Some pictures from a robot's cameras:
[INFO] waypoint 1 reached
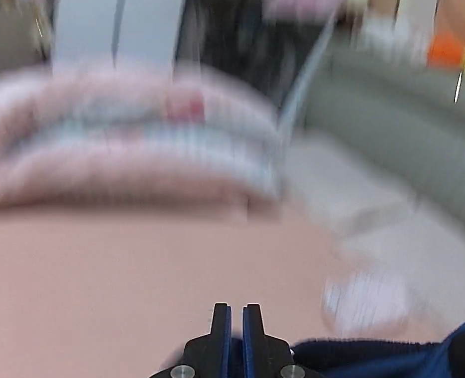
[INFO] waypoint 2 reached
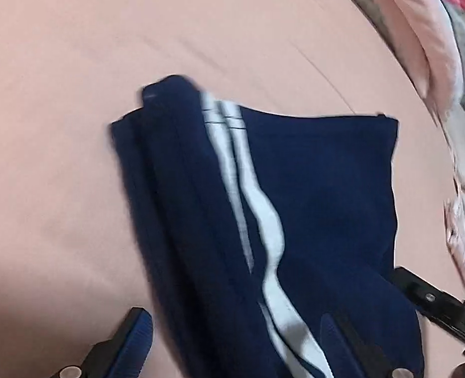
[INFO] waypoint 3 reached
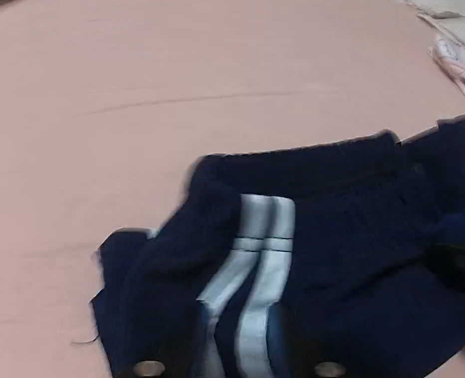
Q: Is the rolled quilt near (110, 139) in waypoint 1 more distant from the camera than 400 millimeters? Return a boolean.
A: True
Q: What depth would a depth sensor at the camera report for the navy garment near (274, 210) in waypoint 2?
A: 150 millimeters.
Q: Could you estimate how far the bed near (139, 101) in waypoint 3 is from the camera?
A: 173 millimeters.
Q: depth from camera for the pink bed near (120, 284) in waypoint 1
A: 468 millimeters.
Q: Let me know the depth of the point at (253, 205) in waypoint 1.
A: 773 millimeters.
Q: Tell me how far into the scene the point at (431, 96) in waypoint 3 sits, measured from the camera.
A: 230 millimeters.
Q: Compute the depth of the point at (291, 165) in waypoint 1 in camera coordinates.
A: 1034 millimeters.
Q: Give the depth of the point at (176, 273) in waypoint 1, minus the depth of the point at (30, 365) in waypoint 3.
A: 438 millimeters.
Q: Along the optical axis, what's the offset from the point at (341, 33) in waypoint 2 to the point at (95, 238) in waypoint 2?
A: -258 millimeters.
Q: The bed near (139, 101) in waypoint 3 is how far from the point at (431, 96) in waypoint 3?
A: 247 millimeters.
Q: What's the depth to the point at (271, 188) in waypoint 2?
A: 154 millimeters.
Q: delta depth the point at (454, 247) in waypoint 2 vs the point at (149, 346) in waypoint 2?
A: 318 millimeters.
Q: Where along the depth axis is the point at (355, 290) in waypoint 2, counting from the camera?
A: 163 millimeters.
